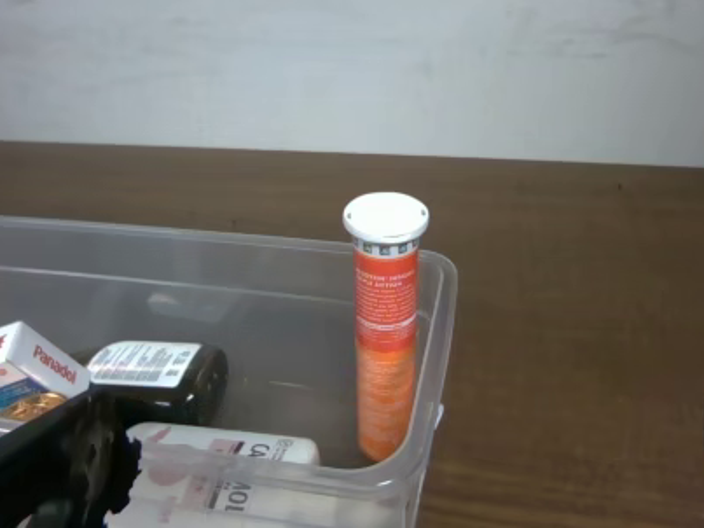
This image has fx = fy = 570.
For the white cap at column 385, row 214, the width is 34 mm.
